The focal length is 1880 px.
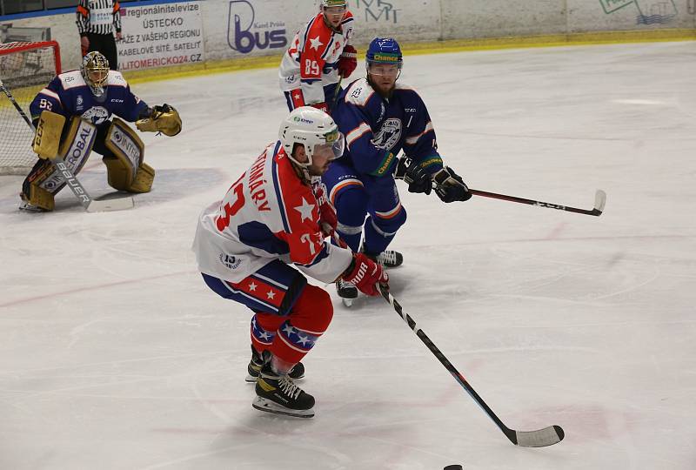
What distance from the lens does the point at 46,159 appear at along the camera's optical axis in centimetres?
1047

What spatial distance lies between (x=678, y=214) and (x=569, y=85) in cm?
796

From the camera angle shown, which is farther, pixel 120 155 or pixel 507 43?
pixel 507 43

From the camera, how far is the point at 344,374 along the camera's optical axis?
19.3 feet

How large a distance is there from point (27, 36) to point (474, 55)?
250 inches

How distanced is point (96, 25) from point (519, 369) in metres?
10.7

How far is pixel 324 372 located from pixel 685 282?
187cm

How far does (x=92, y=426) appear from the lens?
531 centimetres

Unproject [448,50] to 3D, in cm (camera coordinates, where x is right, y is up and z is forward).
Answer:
(123, 226, 2302)

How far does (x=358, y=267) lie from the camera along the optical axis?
16.8 ft

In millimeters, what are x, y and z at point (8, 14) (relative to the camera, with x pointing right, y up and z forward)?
(-3219, 2090, 17797)

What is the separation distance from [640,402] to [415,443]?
0.72 m

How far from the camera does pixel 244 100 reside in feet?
57.4

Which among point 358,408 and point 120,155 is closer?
point 358,408

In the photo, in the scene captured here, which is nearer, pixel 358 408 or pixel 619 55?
pixel 358 408

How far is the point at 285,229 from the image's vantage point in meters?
4.89

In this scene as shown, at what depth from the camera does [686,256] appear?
7.80 m

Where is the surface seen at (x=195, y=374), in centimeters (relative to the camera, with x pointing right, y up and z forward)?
(-49, -44, 597)

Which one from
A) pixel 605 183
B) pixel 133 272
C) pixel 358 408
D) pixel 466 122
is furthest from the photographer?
pixel 466 122

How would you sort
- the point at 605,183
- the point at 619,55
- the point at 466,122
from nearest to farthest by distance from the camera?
the point at 605,183 < the point at 466,122 < the point at 619,55

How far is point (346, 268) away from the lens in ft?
16.9

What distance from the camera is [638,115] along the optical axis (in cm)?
1380

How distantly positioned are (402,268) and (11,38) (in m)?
10.0
